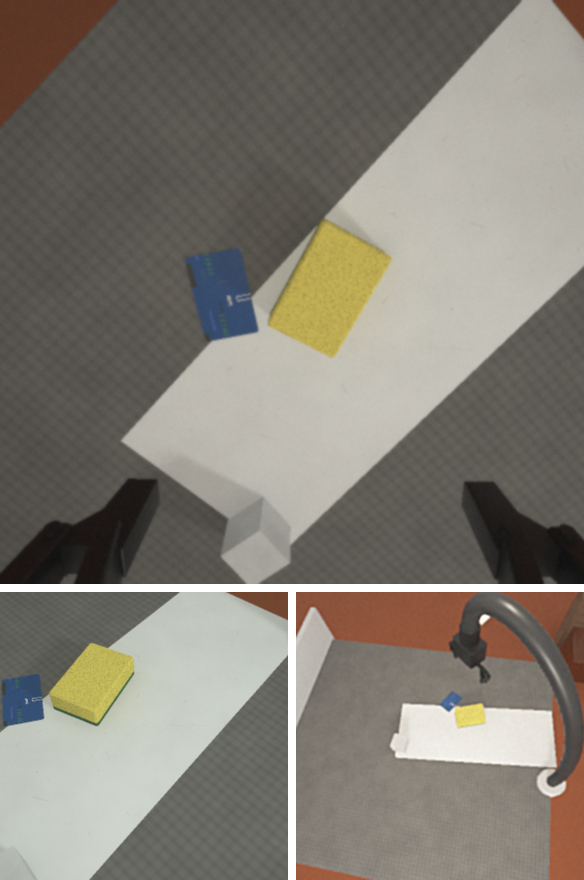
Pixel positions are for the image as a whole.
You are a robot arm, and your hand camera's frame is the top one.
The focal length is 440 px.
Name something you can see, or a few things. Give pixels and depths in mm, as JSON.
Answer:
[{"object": "block", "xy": [257, 542], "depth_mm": 439}, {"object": "sponge", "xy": [328, 289], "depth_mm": 394}, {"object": "card", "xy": [221, 294], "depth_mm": 430}]

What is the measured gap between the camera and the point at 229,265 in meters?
0.423

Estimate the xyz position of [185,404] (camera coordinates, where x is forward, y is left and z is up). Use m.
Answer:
(0.459, 0.109, -0.116)

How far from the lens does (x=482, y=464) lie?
472 mm

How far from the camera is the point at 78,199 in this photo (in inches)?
16.23

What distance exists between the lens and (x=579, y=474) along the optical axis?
474 millimetres

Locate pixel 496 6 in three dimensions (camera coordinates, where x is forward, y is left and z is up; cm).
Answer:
(36.9, -17.6, 24.5)

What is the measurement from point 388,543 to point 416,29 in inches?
20.77

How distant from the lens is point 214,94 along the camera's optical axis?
15.32 inches

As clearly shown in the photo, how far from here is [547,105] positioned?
38.6 centimetres

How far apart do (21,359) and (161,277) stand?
165 mm

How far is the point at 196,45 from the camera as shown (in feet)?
1.248

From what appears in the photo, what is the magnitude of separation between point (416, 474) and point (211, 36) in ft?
1.557

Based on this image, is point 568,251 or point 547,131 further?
point 568,251

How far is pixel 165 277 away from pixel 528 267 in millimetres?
354

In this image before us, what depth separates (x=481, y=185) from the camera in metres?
0.403
